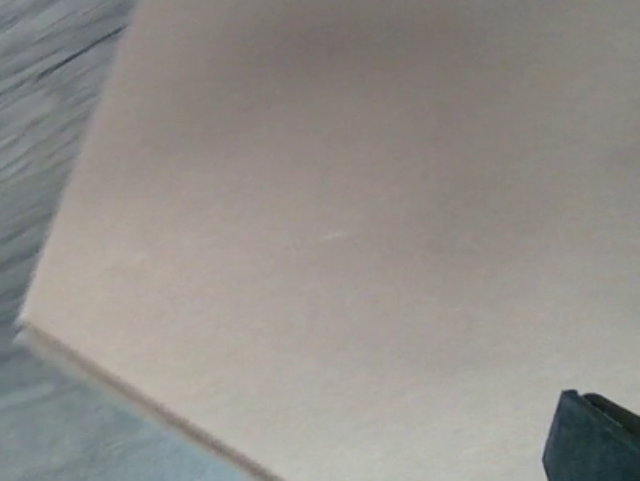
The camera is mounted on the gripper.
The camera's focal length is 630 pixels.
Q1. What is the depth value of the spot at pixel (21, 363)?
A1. about 10.2 inches

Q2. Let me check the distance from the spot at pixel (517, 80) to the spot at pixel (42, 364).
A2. about 8.5 inches

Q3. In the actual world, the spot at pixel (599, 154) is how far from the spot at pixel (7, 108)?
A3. about 8.7 inches

